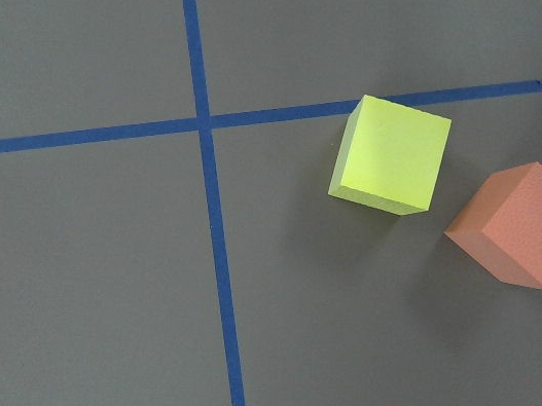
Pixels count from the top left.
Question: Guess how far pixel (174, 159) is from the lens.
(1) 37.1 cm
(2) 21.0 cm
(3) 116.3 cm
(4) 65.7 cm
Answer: 1

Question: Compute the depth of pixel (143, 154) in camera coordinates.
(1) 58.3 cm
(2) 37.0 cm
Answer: 2

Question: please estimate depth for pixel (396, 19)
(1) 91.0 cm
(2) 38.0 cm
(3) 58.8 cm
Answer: 2

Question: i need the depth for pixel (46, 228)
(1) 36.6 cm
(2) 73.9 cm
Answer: 1

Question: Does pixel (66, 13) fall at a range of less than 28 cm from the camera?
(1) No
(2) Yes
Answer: 1

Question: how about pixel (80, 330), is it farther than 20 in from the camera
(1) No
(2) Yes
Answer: 1

